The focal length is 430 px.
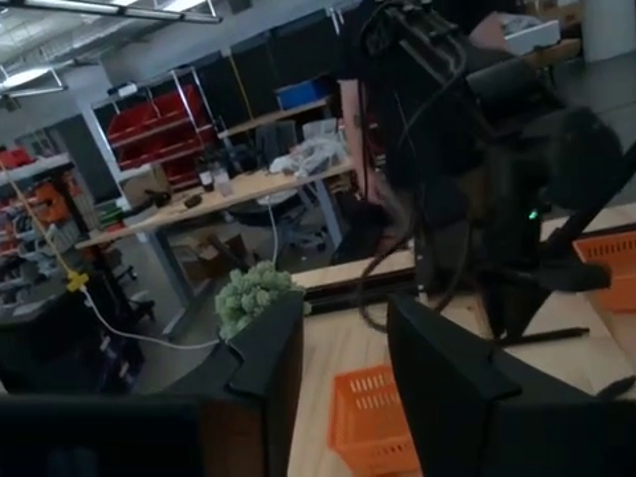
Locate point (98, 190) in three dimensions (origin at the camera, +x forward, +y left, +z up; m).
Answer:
(4.844, 2.498, 0.550)

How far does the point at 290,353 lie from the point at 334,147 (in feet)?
7.301

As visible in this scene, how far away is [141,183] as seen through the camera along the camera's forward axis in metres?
2.879

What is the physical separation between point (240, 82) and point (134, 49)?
1411mm

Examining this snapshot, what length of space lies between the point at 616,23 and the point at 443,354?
557.0 centimetres

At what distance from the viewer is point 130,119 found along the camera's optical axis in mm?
4703

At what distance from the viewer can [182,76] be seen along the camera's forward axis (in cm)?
450.4

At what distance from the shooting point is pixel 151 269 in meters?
3.854

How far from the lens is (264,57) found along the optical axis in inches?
170.50

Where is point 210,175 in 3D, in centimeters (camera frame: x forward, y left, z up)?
(262.8, 66.2, 38.5)

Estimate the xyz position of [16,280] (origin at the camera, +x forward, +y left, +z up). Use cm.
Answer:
(257.6, 184.1, -25.5)

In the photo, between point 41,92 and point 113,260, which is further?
point 41,92

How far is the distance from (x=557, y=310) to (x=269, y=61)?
4.276 meters

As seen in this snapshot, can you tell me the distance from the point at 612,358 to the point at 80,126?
5.336 metres

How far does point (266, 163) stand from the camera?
3125mm

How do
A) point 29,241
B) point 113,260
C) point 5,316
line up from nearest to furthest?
point 5,316, point 29,241, point 113,260

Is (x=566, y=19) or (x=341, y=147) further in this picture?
(x=566, y=19)

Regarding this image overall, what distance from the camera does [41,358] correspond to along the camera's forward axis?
6.292 feet

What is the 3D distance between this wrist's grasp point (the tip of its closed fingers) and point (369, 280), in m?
0.704

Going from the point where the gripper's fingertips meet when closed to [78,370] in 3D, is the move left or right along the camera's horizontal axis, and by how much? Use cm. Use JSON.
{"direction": "left", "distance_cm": 113.7}

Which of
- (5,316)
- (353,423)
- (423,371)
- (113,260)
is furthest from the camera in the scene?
(113,260)

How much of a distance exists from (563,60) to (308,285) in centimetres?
192.8

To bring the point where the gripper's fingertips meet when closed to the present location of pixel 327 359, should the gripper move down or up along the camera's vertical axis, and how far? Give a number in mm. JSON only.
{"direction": "down", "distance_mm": 162}

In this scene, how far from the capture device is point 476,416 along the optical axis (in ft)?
0.205

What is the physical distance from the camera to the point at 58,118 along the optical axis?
470.5 cm

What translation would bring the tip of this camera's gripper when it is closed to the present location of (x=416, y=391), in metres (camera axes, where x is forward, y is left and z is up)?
(-0.024, -0.011, -0.011)

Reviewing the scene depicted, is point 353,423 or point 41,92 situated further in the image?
point 41,92
